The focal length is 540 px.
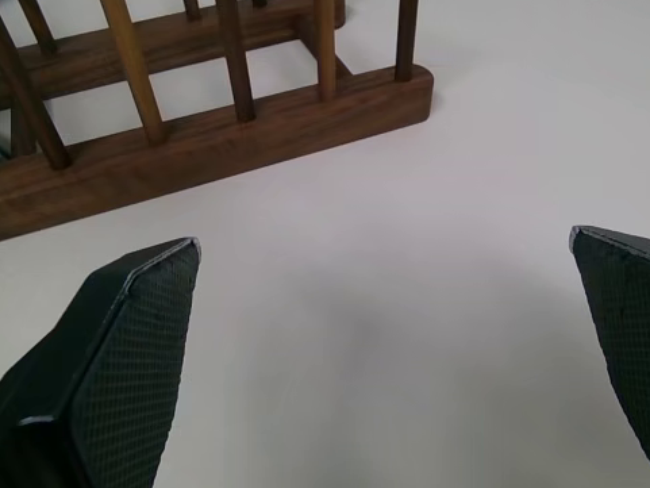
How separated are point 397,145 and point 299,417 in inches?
5.18

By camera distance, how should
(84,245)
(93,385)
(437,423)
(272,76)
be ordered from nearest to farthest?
(93,385) < (437,423) < (84,245) < (272,76)

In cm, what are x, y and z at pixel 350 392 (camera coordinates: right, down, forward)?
(0.8, 4.3, 15.6)

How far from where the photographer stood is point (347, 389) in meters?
0.157

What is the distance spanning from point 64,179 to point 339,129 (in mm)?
114

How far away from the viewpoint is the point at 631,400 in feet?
0.270

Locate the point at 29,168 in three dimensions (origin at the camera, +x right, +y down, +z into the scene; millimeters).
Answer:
(-115, -30, 208)

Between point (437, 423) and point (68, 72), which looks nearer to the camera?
point (437, 423)

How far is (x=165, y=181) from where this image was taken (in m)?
0.219

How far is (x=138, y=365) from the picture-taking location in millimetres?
74

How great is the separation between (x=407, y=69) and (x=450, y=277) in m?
0.104

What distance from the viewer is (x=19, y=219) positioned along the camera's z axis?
8.15 inches

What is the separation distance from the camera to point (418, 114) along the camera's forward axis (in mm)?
243

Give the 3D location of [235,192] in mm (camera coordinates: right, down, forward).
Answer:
(-37, -21, 220)

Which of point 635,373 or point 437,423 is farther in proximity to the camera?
point 437,423

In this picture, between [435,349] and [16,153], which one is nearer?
[435,349]

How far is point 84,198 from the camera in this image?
21.1 cm

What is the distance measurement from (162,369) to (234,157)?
15.1cm

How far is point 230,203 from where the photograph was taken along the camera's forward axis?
0.711 feet

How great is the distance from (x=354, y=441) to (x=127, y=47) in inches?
5.70

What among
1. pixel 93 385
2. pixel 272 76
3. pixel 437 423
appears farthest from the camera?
pixel 272 76

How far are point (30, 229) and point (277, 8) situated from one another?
17.7 centimetres

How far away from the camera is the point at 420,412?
0.492 ft
